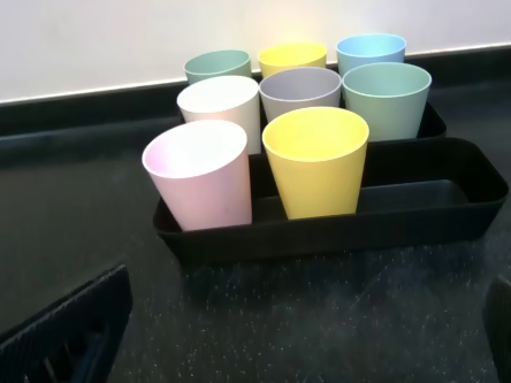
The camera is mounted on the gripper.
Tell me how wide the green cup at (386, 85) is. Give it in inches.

roughly 3 inches

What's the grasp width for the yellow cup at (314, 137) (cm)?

Just about 6 centimetres.

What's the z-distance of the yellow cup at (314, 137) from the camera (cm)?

Approximately 30 centimetres.

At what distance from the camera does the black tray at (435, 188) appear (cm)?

Around 33 centimetres.

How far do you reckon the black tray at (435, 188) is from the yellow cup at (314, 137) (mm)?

I'd say 123 millimetres.

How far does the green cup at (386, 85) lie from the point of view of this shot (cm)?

Its depth is about 37 centimetres.

